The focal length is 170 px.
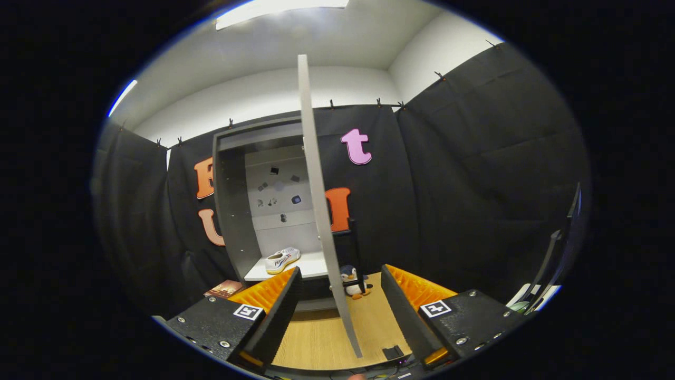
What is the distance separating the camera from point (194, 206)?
0.872 metres

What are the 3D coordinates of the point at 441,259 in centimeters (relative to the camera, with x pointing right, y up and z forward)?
(64.9, -47.2, 93.5)

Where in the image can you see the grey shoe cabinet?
(232,200)

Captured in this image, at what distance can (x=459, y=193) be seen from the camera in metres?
0.798

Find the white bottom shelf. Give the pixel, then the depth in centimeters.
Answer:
(311, 266), 62.5 centimeters

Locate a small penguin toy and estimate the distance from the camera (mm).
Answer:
[353, 290], 756 mm

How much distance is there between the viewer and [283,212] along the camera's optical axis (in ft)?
2.667

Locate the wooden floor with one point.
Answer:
(317, 338)

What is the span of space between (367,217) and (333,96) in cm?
133.4

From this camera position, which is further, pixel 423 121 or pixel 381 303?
pixel 423 121

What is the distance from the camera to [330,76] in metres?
1.427

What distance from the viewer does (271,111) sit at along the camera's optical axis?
120.7 cm

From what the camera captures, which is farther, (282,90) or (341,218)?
(282,90)

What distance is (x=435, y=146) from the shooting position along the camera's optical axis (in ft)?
2.970

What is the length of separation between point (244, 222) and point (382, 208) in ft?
2.636

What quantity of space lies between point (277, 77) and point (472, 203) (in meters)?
2.038

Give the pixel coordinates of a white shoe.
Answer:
[282,260]

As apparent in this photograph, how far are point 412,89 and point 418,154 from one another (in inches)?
40.47

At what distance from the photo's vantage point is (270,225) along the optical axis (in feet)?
2.616

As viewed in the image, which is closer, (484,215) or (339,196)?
(484,215)

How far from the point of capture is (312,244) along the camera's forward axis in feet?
2.735

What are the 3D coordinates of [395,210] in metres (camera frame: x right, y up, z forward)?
(0.343, -0.101, 1.086)
